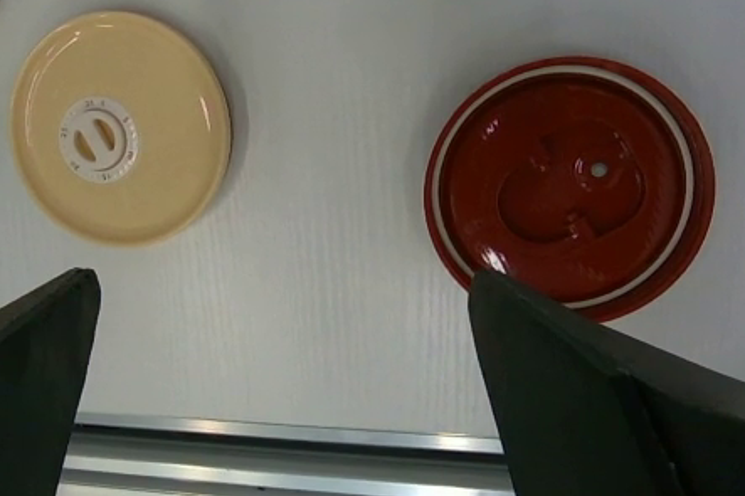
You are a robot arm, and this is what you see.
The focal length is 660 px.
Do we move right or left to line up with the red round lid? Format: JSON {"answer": "right"}
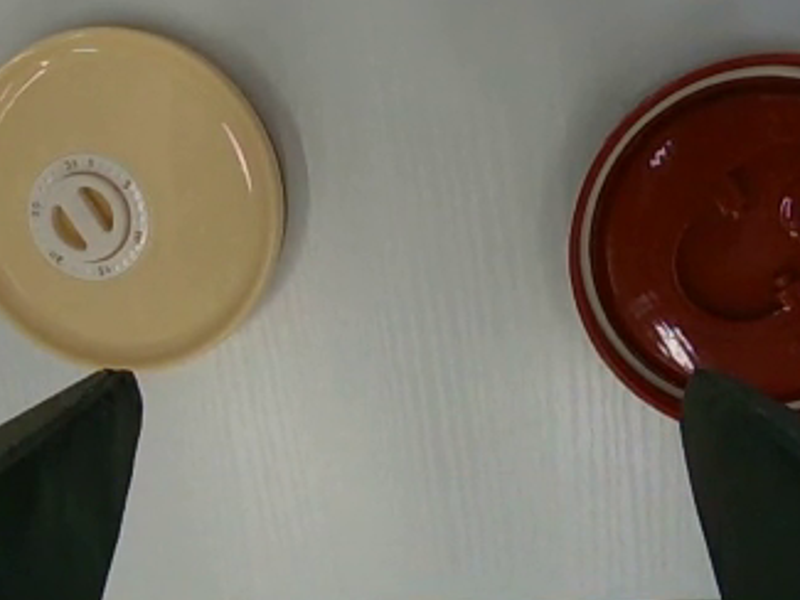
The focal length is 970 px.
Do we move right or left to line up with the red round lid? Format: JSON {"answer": "right"}
